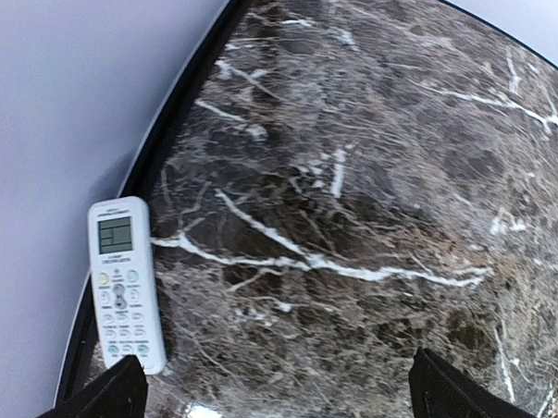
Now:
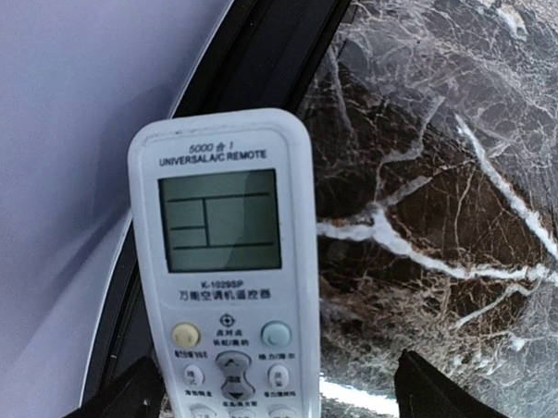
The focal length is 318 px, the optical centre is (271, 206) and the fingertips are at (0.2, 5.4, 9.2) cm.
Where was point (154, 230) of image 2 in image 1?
[95, 239]
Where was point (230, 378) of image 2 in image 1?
[117, 296]
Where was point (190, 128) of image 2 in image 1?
[106, 203]
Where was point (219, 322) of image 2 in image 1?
[114, 272]
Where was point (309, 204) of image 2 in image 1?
[143, 228]
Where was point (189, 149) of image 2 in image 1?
[106, 210]
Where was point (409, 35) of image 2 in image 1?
[195, 157]
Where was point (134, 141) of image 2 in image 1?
[90, 208]
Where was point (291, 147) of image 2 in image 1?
[136, 208]
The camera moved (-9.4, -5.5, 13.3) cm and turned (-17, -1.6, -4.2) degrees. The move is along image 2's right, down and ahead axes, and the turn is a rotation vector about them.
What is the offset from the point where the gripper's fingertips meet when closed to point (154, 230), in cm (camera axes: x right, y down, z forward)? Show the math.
Match in image 1: (95, 239)
Lens distortion: noticeable, but triangulation still works here
Without the rotation = (95, 239) rotated by (17, 1.6, 4.2) degrees = (105, 131)
Parallax in y = 131 - 230 = -99 px
Pixels from centre = 131 - 206 = -75 px
Depth = (focal length · move down - pixels from centre · move ahead) / parallax = (318 · (-5.5) - (-75) · 13.3) / (-99) = (-1749 - (-997.5)) / (-99) = -751.5 / (-99) = 7.6 cm
Right of the camera ≈ -3.0 cm
Down from the camera ≈ 0.6 cm
From the fingertips = (right, down, depth) - fingertips = (-3.0, 0.6, 7.6) - (0.2, 5.4, 9.2) = (-3.2, -4.8, -1.6) cm
Between the fingers? no
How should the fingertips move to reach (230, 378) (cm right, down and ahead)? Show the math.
Match in image 1: (117, 296)
Lens distortion: noticeable, but triangulation still works here
Without the rotation = (117, 296) rotated by (17, 1.6, 4.2) degrees = (130, 188)
Parallax in y = 188 - 378 = -190 px
Pixels from centre = 188 - 206 = -18 px
Depth = (focal length · move down - pixels from centre · move ahead) / parallax = (318 · (-5.5) - (-18) · 13.3) / (-190) = (-1749 - (-239.4)) / (-190) = -1509.6 / (-190) = 7.9 cm
Right of the camera ≈ -1.1 cm
Down from the camera ≈ 4.8 cm
From the fingertips = (right, down, depth) - fingertips = (-1.1, 4.8, 7.9) - (0.2, 5.4, 9.2) = (-1.3, -0.6, -1.3) cm
Between the fingers? maybe
